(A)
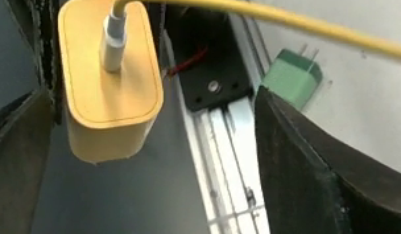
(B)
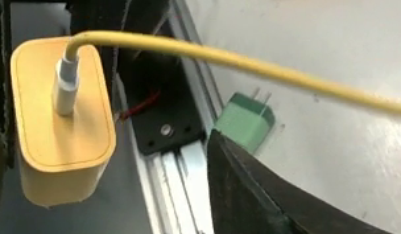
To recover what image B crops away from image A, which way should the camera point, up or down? down
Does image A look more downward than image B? yes
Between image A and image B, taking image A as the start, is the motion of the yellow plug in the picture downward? yes
